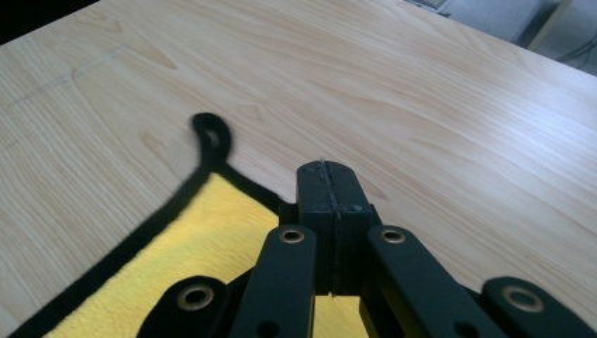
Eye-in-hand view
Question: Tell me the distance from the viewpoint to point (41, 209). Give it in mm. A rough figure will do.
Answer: Approx. 166 millimetres

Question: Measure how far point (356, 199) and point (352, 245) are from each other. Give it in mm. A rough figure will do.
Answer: Approx. 13 millimetres

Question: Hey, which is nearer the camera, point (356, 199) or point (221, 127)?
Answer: Point (356, 199)

